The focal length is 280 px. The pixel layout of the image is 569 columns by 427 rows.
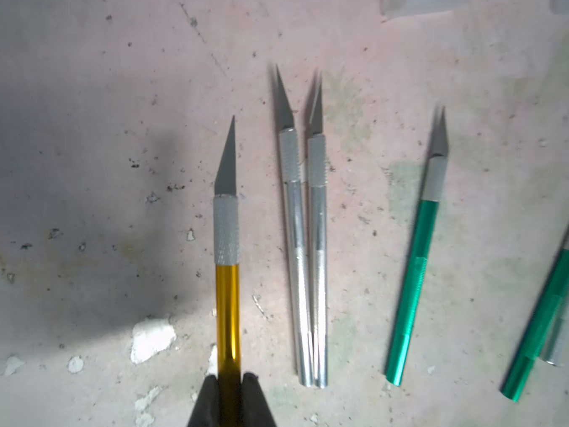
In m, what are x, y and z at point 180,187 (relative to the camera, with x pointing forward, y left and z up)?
(0.110, 0.043, 0.010)

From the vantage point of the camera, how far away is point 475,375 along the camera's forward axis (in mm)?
199

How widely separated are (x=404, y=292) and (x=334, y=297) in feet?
0.13

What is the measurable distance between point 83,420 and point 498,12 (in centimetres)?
26.1

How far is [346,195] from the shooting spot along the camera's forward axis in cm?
14.3

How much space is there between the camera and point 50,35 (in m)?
0.08

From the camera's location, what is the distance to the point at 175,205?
0.360 feet

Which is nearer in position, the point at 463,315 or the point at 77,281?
the point at 77,281

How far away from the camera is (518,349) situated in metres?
0.21

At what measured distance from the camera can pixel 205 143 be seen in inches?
4.40

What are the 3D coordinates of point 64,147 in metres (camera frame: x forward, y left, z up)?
(0.090, 0.080, 0.023)

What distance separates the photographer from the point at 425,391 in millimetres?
184

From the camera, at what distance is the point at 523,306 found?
205 mm

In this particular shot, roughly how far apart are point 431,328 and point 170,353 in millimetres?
145

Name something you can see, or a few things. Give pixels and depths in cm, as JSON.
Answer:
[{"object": "gold knife", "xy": [227, 298], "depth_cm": 8.2}]

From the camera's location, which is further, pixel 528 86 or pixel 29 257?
pixel 528 86

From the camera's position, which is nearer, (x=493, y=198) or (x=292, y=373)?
(x=292, y=373)

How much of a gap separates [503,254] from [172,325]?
0.19m
